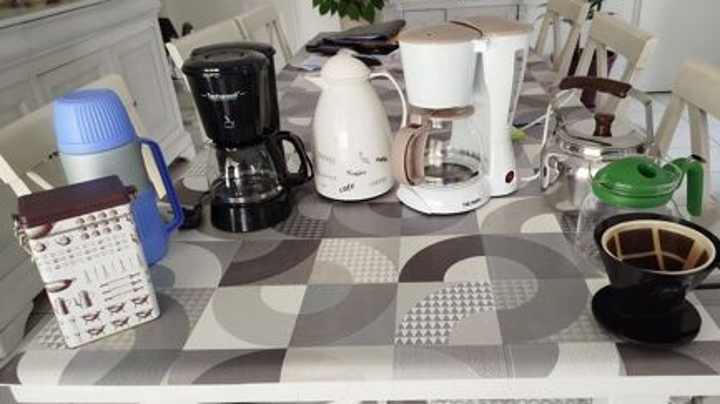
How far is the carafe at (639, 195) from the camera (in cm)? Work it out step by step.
Endpoints: (576, 232), (704, 163)
True span ≈ 19.7 cm
Apparent span = √((704 - 576)² + (232 - 163)²) = 145 px
Focal length ≈ 550 px
Depth = focal length × true span / apparent span = 550 × 19.7 / 145 = 74.7 cm
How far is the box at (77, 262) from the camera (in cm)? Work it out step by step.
Endpoints: (66, 185), (100, 339)
True span ≈ 19.0 cm
Apparent span = √((100 - 66)² + (339 - 185)²) = 158 px
Depth = focal length × true span / apparent span = 550 × 19.0 / 158 = 66.1 cm
